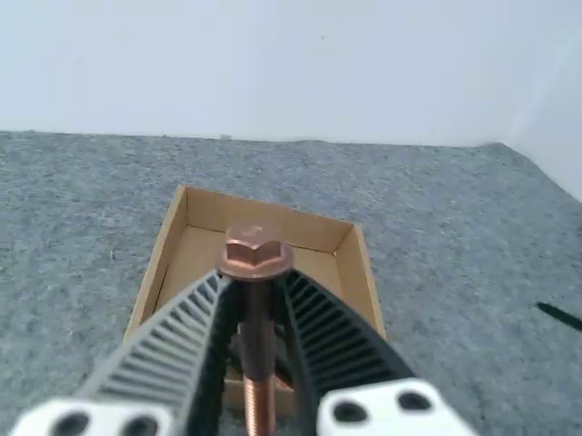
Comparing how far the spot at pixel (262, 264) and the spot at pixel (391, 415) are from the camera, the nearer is the spot at pixel (391, 415).
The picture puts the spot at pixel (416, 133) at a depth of 704 mm.
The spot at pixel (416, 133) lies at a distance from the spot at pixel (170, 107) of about 410 mm.
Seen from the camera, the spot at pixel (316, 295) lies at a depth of 107 mm.
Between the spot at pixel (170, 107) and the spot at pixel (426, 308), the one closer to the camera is the spot at pixel (426, 308).
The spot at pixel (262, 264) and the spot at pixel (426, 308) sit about 357 mm from each other.
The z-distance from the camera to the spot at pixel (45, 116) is 488 mm.
